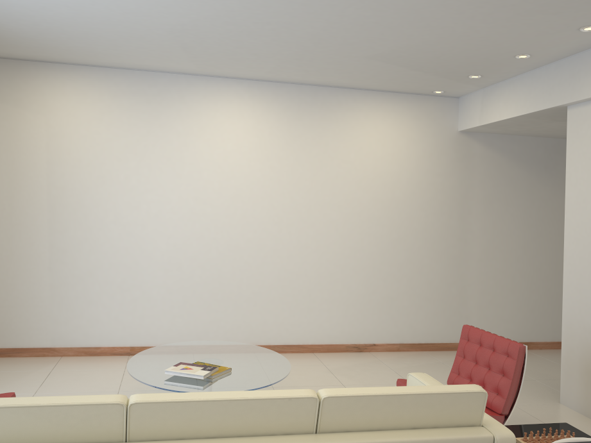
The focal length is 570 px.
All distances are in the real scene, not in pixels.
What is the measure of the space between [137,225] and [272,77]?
2.26m

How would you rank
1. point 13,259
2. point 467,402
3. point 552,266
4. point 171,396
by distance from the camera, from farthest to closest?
point 552,266 → point 13,259 → point 467,402 → point 171,396

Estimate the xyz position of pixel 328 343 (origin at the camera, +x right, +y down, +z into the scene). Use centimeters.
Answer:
(39, 146, 687)

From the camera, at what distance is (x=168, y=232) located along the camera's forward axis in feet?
21.1

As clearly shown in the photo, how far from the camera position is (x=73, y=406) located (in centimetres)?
223

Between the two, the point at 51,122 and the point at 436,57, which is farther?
the point at 51,122

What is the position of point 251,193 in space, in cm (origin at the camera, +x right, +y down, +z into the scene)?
(-51, -32, 662)

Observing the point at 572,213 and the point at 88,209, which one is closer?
the point at 572,213

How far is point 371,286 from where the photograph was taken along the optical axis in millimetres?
6961

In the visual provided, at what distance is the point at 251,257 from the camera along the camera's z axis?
6.64 meters

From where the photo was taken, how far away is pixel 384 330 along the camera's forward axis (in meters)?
7.01

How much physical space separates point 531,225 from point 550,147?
107cm

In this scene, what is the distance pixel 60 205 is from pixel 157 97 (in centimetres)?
159

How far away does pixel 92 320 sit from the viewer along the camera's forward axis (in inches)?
248

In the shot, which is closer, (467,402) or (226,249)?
(467,402)

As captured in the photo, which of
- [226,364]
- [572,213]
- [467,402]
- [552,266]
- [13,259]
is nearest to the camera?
[467,402]

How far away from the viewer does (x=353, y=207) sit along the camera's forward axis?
22.6 feet

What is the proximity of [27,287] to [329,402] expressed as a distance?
4764 mm

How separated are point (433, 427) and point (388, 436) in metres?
0.25

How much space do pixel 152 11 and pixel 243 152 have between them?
7.95 ft

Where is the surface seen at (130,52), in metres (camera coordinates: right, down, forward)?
(-1.65, -1.69, 5.59)

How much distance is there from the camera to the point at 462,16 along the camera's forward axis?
13.8 ft

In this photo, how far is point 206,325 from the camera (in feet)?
21.5
